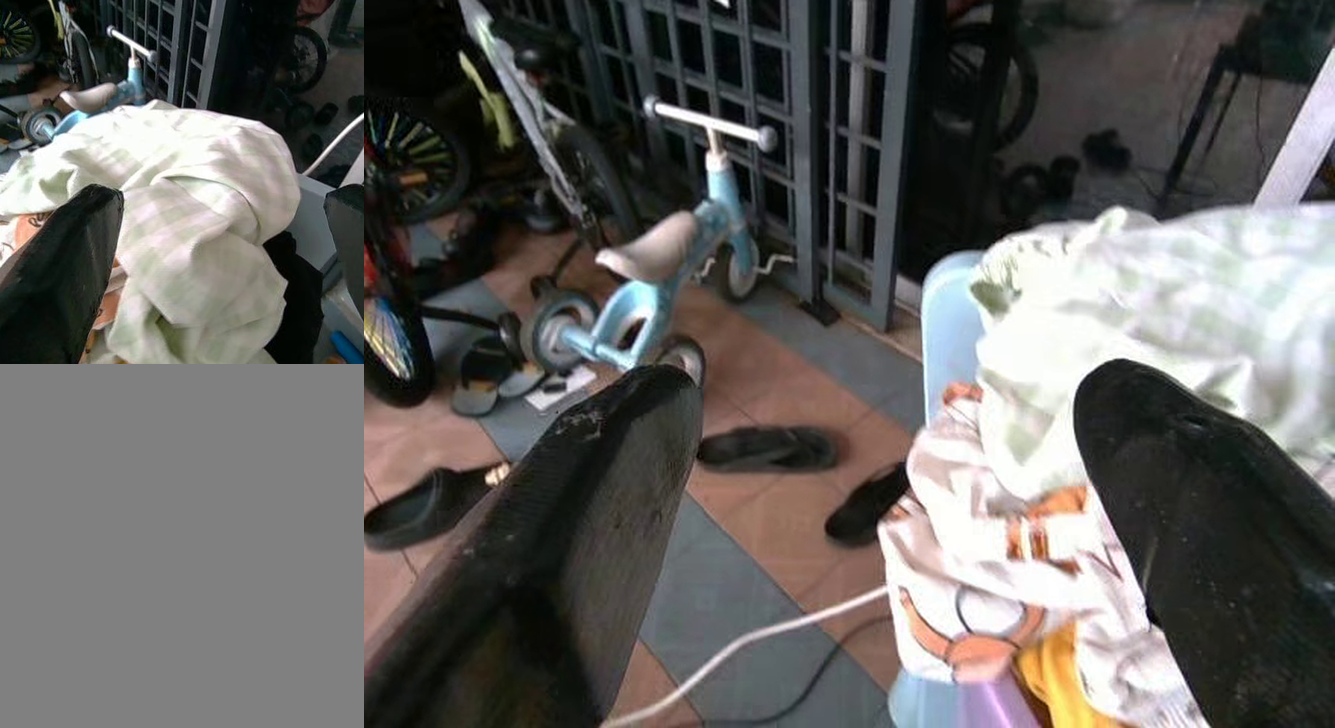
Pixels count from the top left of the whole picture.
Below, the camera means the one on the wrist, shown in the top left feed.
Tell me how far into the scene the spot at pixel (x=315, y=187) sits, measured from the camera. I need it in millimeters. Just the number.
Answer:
362
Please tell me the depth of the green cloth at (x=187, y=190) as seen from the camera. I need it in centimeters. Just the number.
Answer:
20.4
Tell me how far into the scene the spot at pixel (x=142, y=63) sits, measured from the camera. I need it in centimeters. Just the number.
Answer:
132.3
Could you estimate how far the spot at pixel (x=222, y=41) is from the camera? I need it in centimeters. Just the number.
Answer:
97.4
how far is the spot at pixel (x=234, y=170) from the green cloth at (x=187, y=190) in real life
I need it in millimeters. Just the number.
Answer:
37
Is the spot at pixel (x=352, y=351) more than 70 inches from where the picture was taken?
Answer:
no
